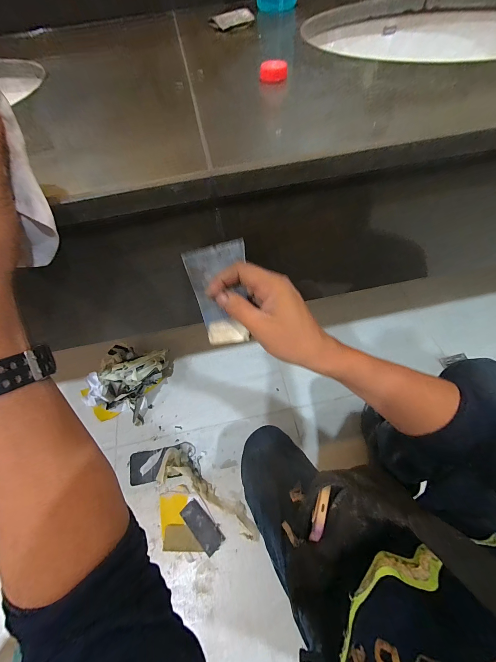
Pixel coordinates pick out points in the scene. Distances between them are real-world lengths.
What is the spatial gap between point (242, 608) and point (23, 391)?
2.731 ft

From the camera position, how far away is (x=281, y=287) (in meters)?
0.249

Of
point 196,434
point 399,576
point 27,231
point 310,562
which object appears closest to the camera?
point 27,231

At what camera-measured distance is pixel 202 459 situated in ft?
2.760

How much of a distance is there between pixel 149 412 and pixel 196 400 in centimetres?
17.2

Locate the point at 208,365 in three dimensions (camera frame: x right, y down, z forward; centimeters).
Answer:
(-15.2, 13.4, 100.0)

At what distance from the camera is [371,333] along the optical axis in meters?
0.994

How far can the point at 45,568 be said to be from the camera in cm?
17.8

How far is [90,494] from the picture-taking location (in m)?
0.205

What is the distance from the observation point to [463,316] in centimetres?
105.5

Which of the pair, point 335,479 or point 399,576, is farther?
point 335,479

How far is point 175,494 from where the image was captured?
0.786 m

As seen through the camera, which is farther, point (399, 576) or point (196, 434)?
point (196, 434)

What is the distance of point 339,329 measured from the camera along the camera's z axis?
104.3cm

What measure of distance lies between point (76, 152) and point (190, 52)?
258 mm

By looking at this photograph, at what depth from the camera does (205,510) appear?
76.6cm

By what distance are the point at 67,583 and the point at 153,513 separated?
726mm

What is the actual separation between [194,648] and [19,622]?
0.126 meters

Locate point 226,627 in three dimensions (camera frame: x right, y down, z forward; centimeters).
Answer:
(-5.2, 71.8, 62.7)

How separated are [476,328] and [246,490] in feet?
3.719

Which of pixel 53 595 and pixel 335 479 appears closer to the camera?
pixel 53 595

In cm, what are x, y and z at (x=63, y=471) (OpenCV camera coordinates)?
(-13.8, 10.5, 19.4)

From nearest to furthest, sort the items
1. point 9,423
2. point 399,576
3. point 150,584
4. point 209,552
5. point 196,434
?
1. point 9,423
2. point 150,584
3. point 399,576
4. point 209,552
5. point 196,434
